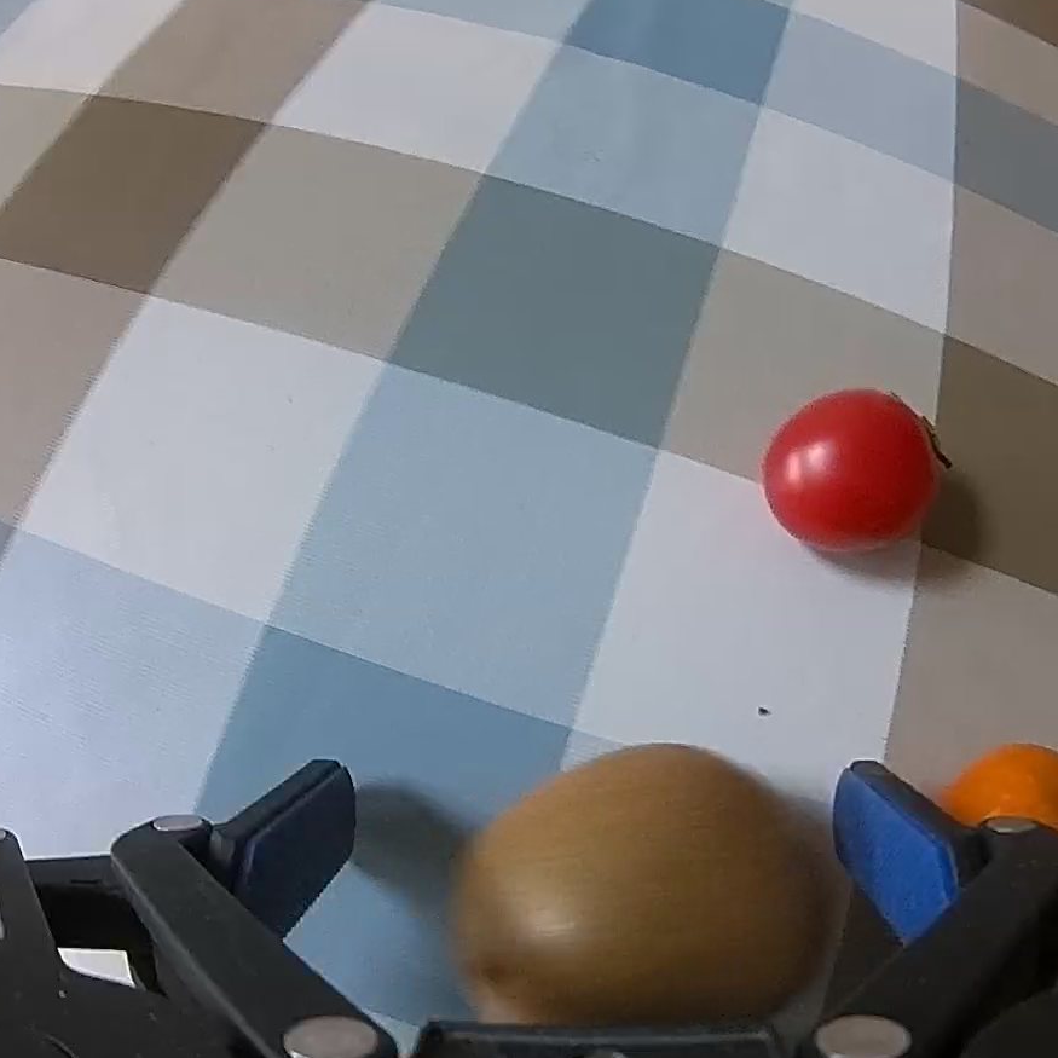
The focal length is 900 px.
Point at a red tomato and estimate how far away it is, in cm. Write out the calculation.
Location: (851, 472)
Endpoints: (824, 397), (876, 544)
Size in pixels = √((876 − 824)² + (544 − 397)²) = 156 px
Physical size ≈ 3.2 cm
Distance from the camera = focal length × physical size ÷ size in pixels = 900 × 3.2 ÷ 156 = 18.5 cm
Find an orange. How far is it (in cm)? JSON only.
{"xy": [1019, 778], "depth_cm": 15.4}
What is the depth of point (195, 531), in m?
0.175
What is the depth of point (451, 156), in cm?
22.0
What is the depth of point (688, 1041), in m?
0.061
